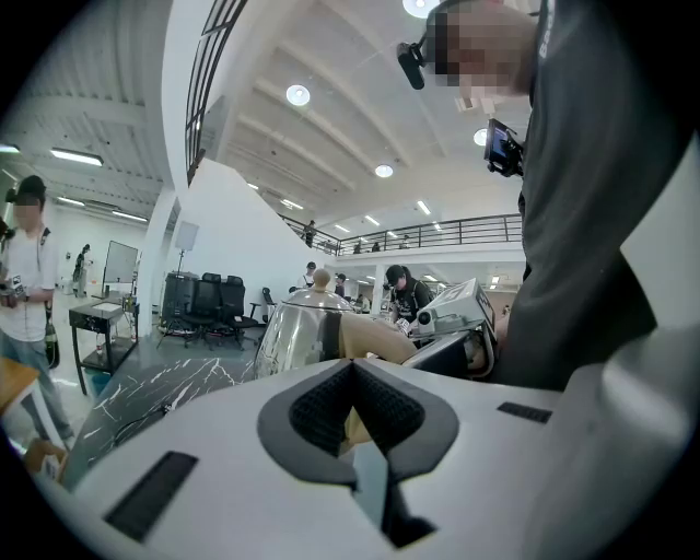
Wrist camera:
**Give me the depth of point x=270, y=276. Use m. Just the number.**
3.81

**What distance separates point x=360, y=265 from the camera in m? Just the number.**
5.78

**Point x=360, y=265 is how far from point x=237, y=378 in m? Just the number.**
5.39

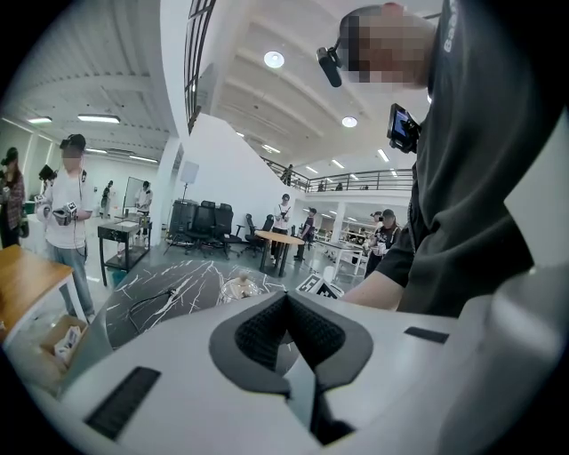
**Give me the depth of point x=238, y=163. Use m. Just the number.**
3.69

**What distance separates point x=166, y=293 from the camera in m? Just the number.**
0.39

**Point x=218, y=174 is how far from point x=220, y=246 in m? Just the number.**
1.99

